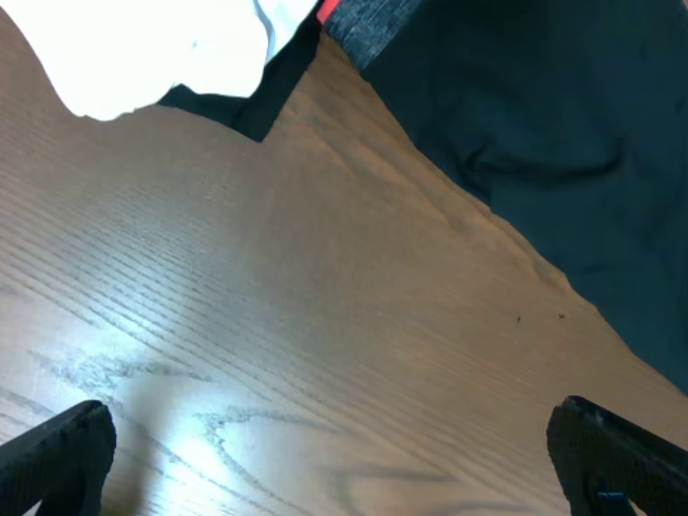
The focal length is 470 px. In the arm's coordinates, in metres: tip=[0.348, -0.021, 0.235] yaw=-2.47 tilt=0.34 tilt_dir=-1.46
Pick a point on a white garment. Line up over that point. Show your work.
White garment: pixel (121, 49)
Spot straight below the gripper: (269, 249)
Offset right in the image ≈ -0.080 m
Offset up in the image ≈ 0.118 m
Image right, in the arm's axes = (cos(yaw), sin(yaw)) = (cos(-2.47), sin(-2.47)) = (-0.783, -0.622)
Image up, in the arm's axes = (-sin(yaw), cos(yaw)) = (0.622, -0.783)
Move = offset right × image right + offset up × image up = -0.080 × (-0.783, -0.622) + 0.118 × (0.622, -0.783) = (0.136, -0.043) m
New position = tip + move = (0.348, -0.021) + (0.136, -0.043) = (0.484, -0.064) m
Length of the move = √(0.136² + (-0.043)²) = 0.143 m
Lined up before the move (within 0.02 m)? 0.143 ≥ 0.02, so no
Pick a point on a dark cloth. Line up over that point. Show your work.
Dark cloth: pixel (561, 99)
Spot straight below the gripper: (269, 249)
Offset right in the image ≈ 0.217 m
Offset up in the image ≈ 0.110 m
Image right, in the arm's axes = (cos(yaw), sin(yaw)) = (cos(-2.47), sin(-2.47)) = (-0.783, -0.622)
Image up, in the arm's axes = (-sin(yaw), cos(yaw)) = (0.622, -0.783)
Move = offset right × image right + offset up × image up = 0.217 × (-0.783, -0.622) + 0.110 × (0.622, -0.783) = (-0.101, -0.221) m
New position = tip + move = (0.348, -0.021) + (-0.101, -0.221) = (0.247, -0.242) m
Length of the move = √((-0.101)² + (-0.221)²) = 0.243 m
Lined up before the move (within 0.02 m)? 0.243 ≥ 0.02, so no
